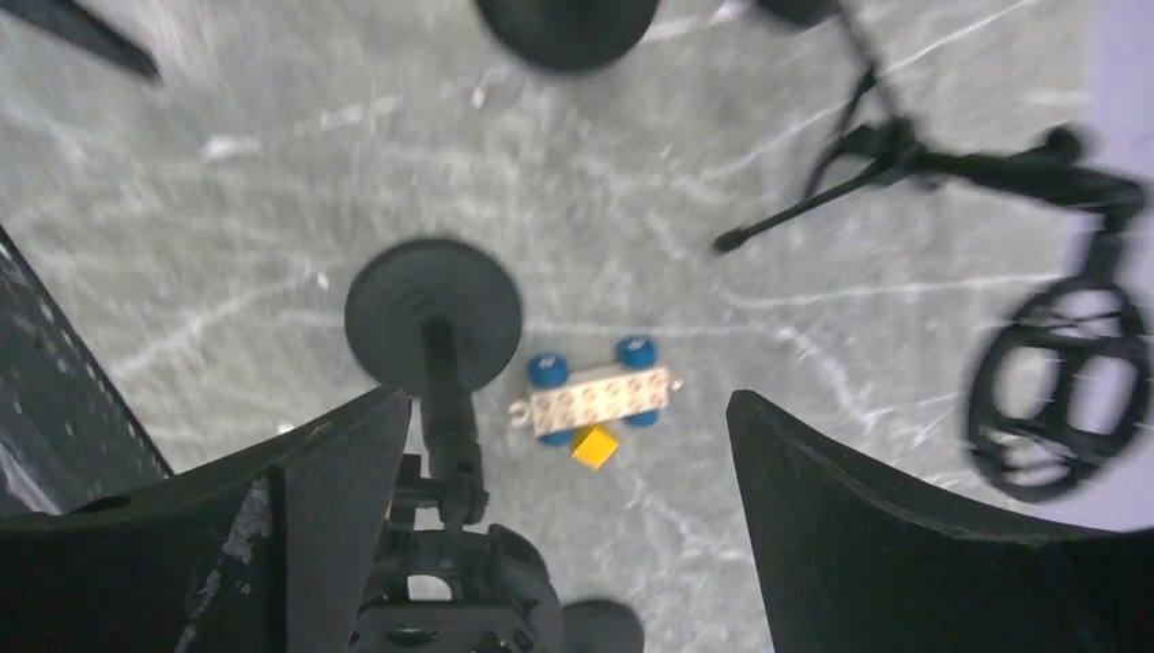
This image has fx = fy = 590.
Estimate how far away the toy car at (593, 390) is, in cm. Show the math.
Physical span ≈ 10.2 cm
Edges: (536, 435), (654, 343)
Span in the image = √((654 − 536)² + (435 − 343)²) = 150 px
Distance from the camera = focal length × physical span / span in the image = 590 × 10.2 / 150 = 40.1 cm
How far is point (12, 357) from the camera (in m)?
0.324
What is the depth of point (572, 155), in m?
0.365
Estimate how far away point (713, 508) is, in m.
0.513
